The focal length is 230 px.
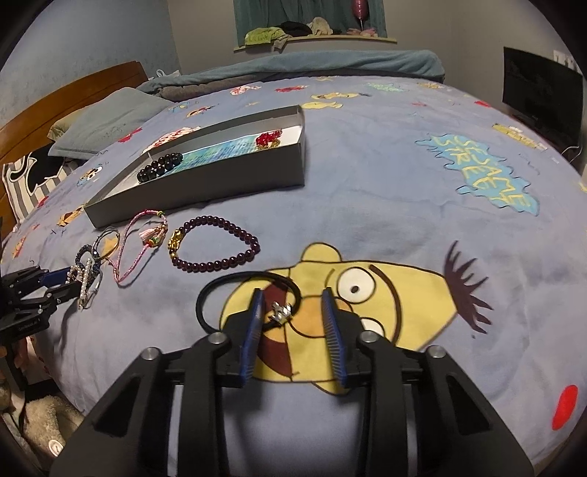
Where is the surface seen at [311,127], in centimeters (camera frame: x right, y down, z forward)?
(3.1, -16.8, 30.5)

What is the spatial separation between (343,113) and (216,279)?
35.6 cm

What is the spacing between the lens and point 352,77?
78.8cm

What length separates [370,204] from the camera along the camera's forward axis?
15.2cm

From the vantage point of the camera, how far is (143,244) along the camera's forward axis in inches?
7.01

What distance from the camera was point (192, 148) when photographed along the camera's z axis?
34.1 centimetres

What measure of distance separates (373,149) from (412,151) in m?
0.047

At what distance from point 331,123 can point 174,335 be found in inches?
13.09

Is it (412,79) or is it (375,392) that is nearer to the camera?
(375,392)

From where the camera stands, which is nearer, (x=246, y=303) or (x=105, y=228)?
(x=246, y=303)

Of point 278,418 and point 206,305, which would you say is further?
point 206,305

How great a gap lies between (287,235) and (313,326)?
0.063 meters

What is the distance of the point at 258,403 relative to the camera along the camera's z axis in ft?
0.301

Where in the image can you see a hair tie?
(220, 290)

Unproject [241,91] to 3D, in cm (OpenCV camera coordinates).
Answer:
(-21.0, -63.8, 80.0)

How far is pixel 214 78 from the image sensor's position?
976 millimetres

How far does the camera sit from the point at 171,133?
0.503 metres

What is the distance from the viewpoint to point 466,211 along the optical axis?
0.135 m
